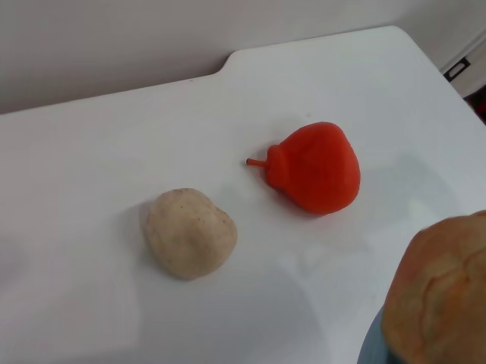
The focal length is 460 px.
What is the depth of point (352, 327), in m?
0.379
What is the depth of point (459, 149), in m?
0.623
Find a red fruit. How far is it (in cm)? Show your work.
Location: (319, 167)
Edge pixels: (288, 136), (332, 212)
Size in the image = sqrt((332 - 288)**2 + (212 - 136)**2) = 88 px
Real size ~ 8.0 cm
Distance = focal length * real size / size in the image = 460 * 8.0 / 88 = 41.8 cm
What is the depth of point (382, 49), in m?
0.676
